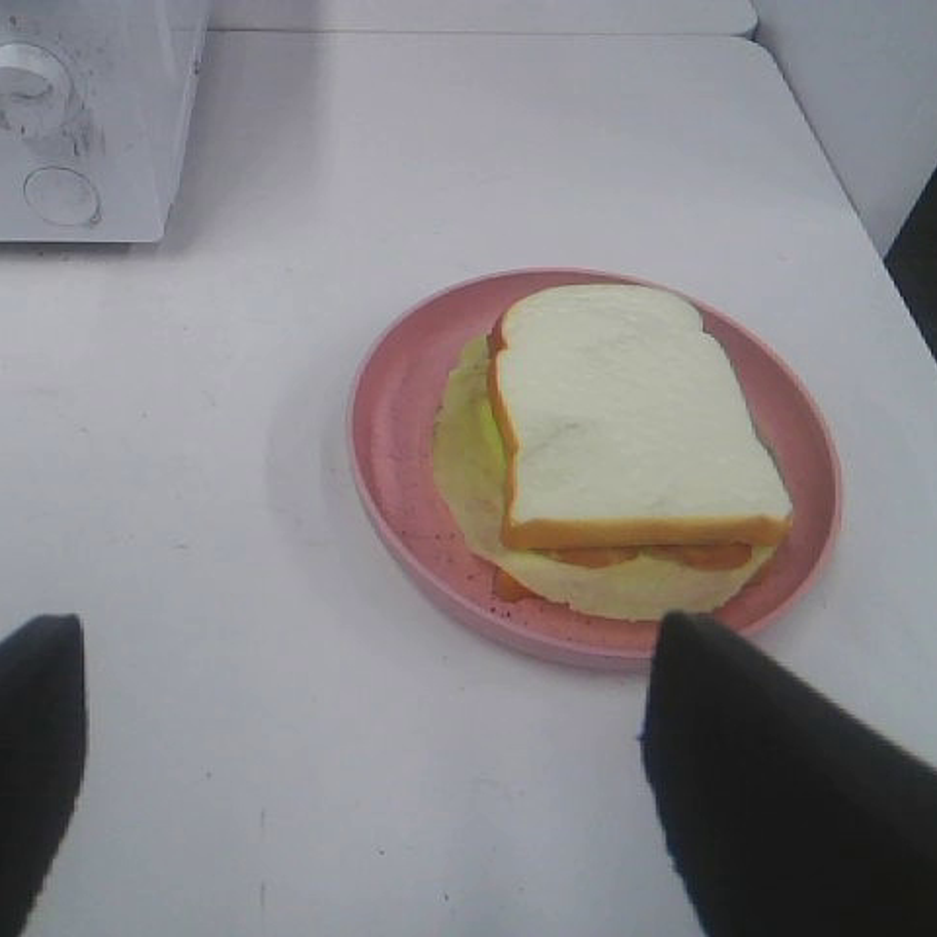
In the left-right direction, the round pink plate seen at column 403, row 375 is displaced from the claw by 2.2 centimeters to the right.
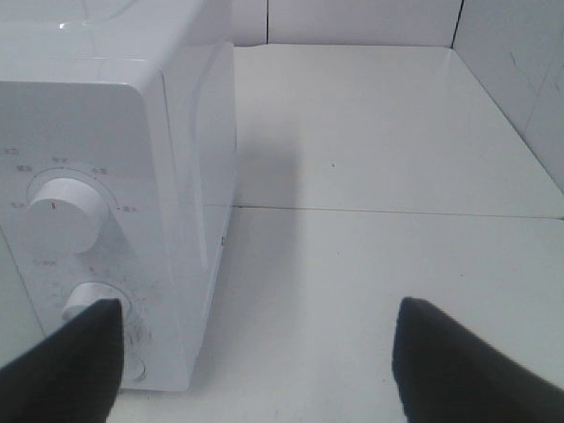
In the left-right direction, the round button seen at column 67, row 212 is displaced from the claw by 9.3 centimeters to the left.
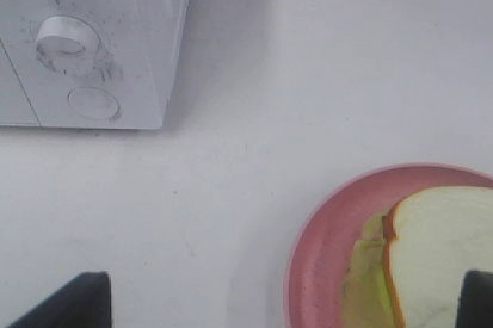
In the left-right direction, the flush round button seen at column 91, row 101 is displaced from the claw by 13.5 centimeters to the left.
